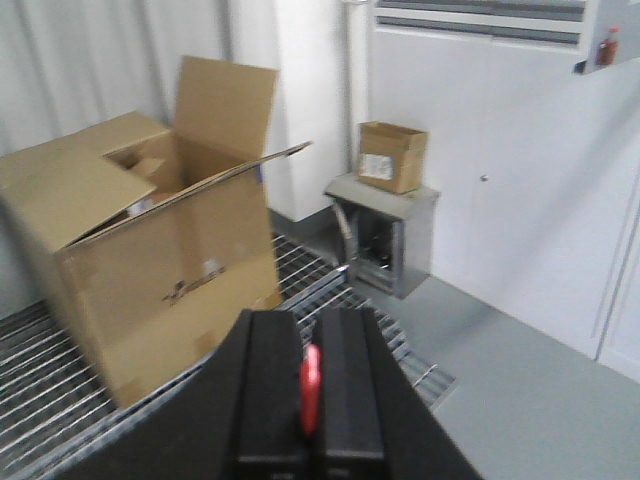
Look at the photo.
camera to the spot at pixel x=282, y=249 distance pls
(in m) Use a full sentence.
Seen from the camera, the spot at pixel x=282, y=249 lies at a depth of 1.62 metres.
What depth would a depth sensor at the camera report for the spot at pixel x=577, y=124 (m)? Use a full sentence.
The depth at the spot at pixel x=577, y=124 is 1.21 metres.
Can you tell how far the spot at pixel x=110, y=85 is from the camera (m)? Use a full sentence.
The depth at the spot at pixel x=110, y=85 is 1.48 metres.
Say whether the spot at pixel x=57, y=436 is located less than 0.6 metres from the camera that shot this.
no
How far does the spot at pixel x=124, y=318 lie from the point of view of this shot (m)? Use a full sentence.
From the lens, the spot at pixel x=124, y=318 is about 1.03 metres away.
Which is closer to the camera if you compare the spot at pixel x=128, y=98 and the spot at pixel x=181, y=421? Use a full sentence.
Of the spot at pixel x=128, y=98 and the spot at pixel x=181, y=421, the camera is closer to the spot at pixel x=181, y=421.
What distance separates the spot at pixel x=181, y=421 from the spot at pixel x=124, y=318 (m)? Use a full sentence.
The 3D distance between the spot at pixel x=181, y=421 and the spot at pixel x=124, y=318 comes to 1.04 metres.
